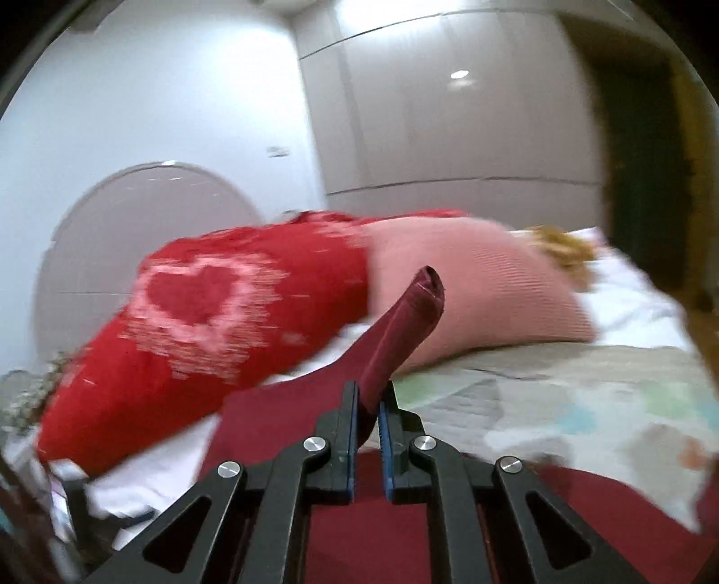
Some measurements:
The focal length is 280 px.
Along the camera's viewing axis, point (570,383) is 30.9 centimeters out.
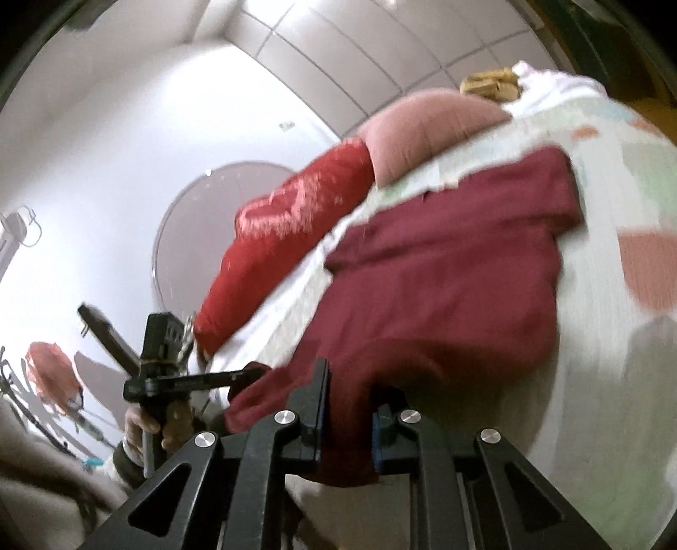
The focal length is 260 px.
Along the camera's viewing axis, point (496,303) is 17.8 centimeters out.
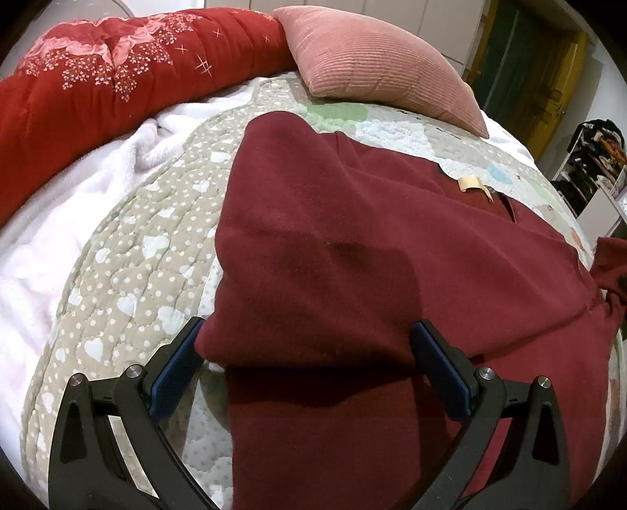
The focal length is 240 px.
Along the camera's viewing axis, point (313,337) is 8.3 centimeters out.
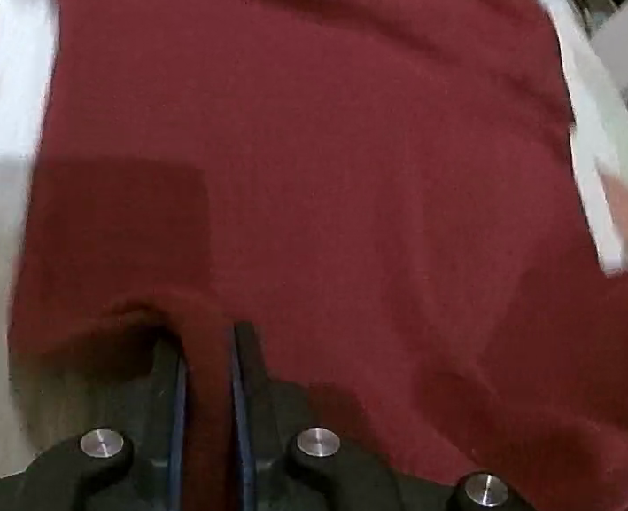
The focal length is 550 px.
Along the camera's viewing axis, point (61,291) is 15.9 centimeters out.
